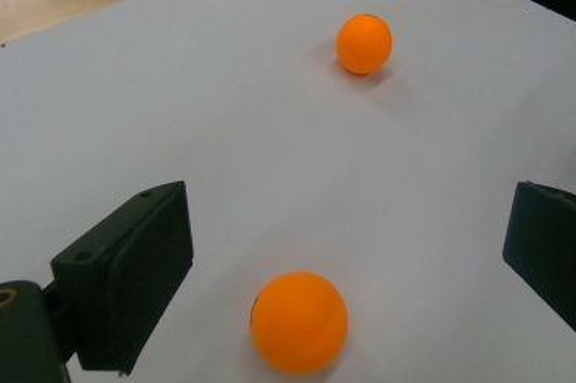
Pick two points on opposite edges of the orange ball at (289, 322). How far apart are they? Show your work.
True size ≈ 3.8 cm
Edges: (251, 322), (347, 322)
Size in the image = 347 - 251 = 96 px
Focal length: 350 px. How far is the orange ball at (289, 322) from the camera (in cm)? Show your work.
Depth = focal length * true size / size in the image = 350 * 3.8 / 96 = 13.9 cm
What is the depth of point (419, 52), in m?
0.285
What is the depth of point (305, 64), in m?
0.260
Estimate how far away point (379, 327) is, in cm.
16.6
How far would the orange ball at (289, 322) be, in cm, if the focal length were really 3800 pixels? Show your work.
Depth = focal length * true size / size in the image = 3800 * 3.8 / 96 = 150.4 cm
